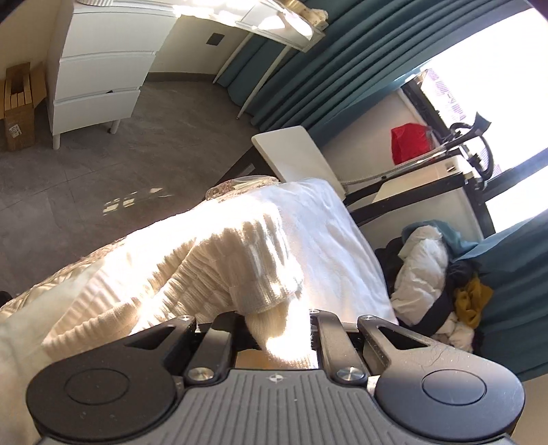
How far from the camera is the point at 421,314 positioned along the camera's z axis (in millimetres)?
920

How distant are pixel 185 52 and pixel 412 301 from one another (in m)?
1.731

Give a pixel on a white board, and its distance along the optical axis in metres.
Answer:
(298, 154), 0.977 metres

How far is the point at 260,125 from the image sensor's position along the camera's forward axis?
5.250 feet

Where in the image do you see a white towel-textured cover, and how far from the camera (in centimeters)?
(325,233), 44.3 centimeters

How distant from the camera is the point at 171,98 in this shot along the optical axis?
1220 mm

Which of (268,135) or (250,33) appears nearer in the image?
(268,135)

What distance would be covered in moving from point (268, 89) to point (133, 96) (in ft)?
2.958

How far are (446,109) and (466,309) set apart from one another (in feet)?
3.604

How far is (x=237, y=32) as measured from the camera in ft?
3.837

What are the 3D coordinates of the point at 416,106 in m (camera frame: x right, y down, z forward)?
(0.771, -0.726, 1.128)

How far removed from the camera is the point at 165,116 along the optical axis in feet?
3.795

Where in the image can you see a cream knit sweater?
(192, 267)

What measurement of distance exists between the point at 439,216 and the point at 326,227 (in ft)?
3.823

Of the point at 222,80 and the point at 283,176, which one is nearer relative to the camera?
the point at 283,176

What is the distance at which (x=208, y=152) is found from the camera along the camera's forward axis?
127.1 centimetres

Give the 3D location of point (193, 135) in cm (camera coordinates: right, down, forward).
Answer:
(-44.4, -54.6, 123.8)

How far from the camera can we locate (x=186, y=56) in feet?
3.872

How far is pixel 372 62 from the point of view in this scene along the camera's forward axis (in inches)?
41.26

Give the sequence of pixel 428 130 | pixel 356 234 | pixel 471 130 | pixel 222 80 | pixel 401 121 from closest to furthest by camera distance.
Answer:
pixel 356 234 → pixel 471 130 → pixel 428 130 → pixel 401 121 → pixel 222 80
